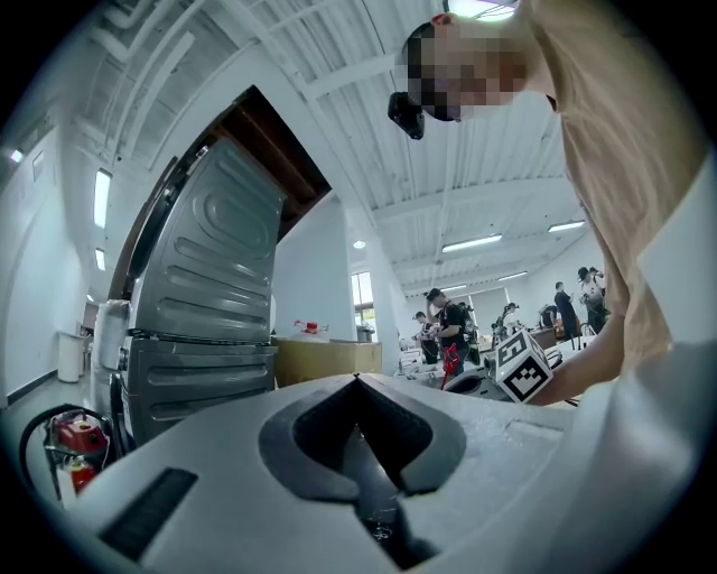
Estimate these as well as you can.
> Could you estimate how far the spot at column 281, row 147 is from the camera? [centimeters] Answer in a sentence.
I'd estimate 117.9cm.
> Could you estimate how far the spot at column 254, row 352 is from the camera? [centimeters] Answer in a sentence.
I'd estimate 55.5cm.
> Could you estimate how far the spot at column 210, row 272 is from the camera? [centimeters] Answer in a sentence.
I'd estimate 44.5cm.
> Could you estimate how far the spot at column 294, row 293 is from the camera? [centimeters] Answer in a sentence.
I'd estimate 169.4cm.
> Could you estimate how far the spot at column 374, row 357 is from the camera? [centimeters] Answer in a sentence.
I'd estimate 101.0cm.
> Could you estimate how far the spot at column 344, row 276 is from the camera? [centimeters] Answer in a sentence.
I'd estimate 155.2cm.
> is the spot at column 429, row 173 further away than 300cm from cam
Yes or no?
no
